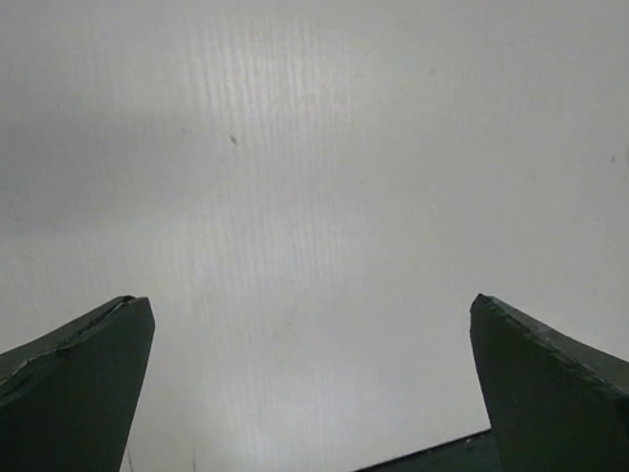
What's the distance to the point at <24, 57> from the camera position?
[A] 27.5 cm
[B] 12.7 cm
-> A
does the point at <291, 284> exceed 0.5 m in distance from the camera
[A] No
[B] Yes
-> A
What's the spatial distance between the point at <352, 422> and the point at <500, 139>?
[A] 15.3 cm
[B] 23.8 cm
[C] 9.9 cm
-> B
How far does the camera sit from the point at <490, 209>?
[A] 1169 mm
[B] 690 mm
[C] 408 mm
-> C
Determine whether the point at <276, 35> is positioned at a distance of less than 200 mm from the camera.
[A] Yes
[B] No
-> B
